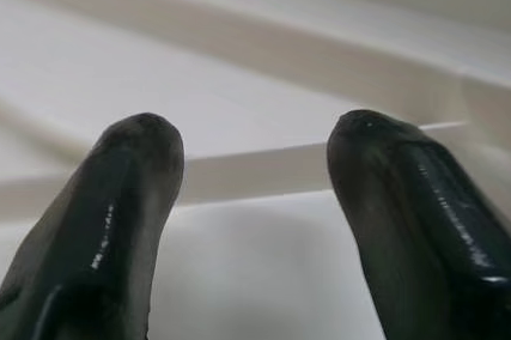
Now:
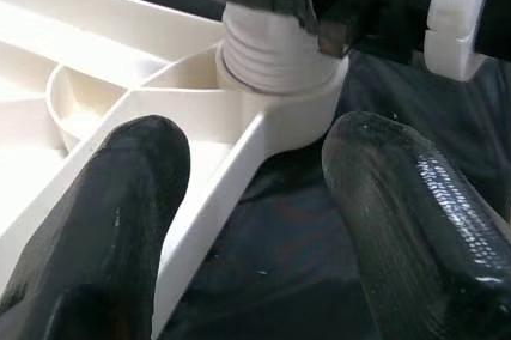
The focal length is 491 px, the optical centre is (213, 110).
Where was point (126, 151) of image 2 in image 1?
on the gripper
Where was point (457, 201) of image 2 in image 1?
on the gripper
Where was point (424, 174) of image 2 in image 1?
on the gripper
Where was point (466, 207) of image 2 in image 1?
on the gripper
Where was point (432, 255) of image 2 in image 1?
on the gripper
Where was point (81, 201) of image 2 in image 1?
on the gripper
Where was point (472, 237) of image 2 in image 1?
on the gripper
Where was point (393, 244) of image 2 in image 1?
on the gripper
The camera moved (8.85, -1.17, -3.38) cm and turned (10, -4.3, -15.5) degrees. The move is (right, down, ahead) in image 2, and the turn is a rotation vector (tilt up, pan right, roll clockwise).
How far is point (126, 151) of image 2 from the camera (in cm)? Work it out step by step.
Same point in image 1: it moves with the camera, so can't triangulate
Depth ≈ 8.3 cm
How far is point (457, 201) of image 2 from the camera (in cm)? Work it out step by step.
Same point in image 1: it moves with the camera, so can't triangulate
Depth ≈ 6.5 cm
